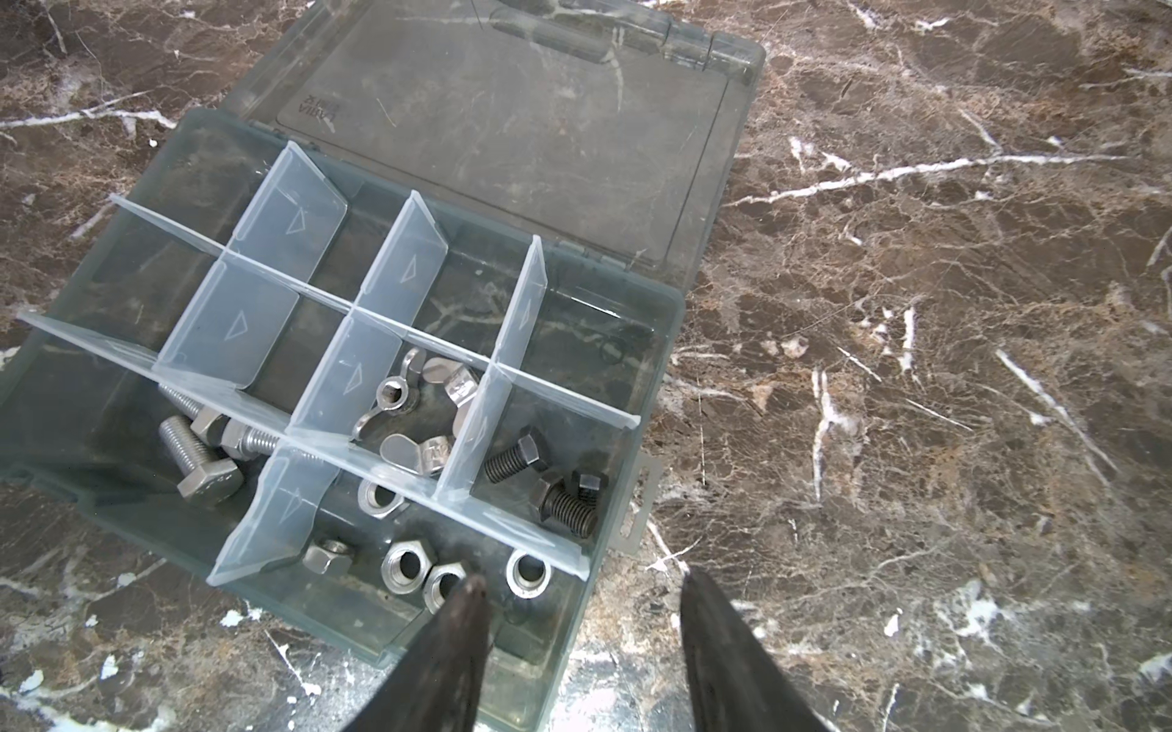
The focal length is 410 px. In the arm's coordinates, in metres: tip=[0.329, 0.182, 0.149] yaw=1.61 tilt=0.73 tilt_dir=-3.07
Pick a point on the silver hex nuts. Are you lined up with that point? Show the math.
Silver hex nuts: pixel (409, 562)
Where the gripper would land, going straight down: (588, 536)
Offset right in the image ≈ -0.096 m
Offset up in the image ≈ -0.014 m
Image right, in the arm's axes = (cos(yaw), sin(yaw)) = (cos(1.61), sin(1.61)) = (-0.039, 0.999)
Image up, in the arm's axes = (-sin(yaw), cos(yaw)) = (-0.999, -0.039)
Move = offset right * image right + offset up * image up = -0.096 * (-0.039, 0.999) + (-0.014) * (-0.999, -0.039) = (0.018, -0.095) m
Goal = tip + move = (0.329, 0.182) + (0.018, -0.095) = (0.347, 0.087) m
Distance to move = sqrt(0.018^2 + (-0.095)^2) = 0.097 m
Lined up (within 0.02 m)? 0.097 >= 0.02, so no
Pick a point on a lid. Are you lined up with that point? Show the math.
Lid: pixel (507, 127)
Where the gripper would land, going straight down: (588, 536)
Offset right in the image ≈ -0.054 m
Offset up in the image ≈ 0.248 m
Image right, in the arm's axes = (cos(yaw), sin(yaw)) = (cos(1.61), sin(1.61)) = (-0.039, 0.999)
Image up, in the arm's axes = (-sin(yaw), cos(yaw)) = (-0.999, -0.039)
Move = offset right * image right + offset up * image up = -0.054 * (-0.039, 0.999) + 0.248 * (-0.999, -0.039) = (-0.246, -0.064) m
Goal = tip + move = (0.329, 0.182) + (-0.246, -0.064) = (0.083, 0.118) m
Distance to move = sqrt((-0.246)^2 + (-0.064)^2) = 0.254 m
Lined up (within 0.02 m)? 0.254 >= 0.02, so no
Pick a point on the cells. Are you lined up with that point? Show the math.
Cells: pixel (145, 279)
Where the gripper would land, going straight down: (588, 536)
Offset right in the image ≈ -0.282 m
Offset up in the image ≈ 0.143 m
Image right, in the arm's axes = (cos(yaw), sin(yaw)) = (cos(1.61), sin(1.61)) = (-0.039, 0.999)
Image up, in the arm's axes = (-sin(yaw), cos(yaw)) = (-0.999, -0.039)
Move = offset right * image right + offset up * image up = -0.282 * (-0.039, 0.999) + 0.143 * (-0.999, -0.039) = (-0.132, -0.287) m
Goal = tip + move = (0.329, 0.182) + (-0.132, -0.287) = (0.197, -0.105) m
Distance to move = sqrt((-0.132)^2 + (-0.287)^2) = 0.316 m
Lined up (within 0.02 m)? 0.316 >= 0.02, so no
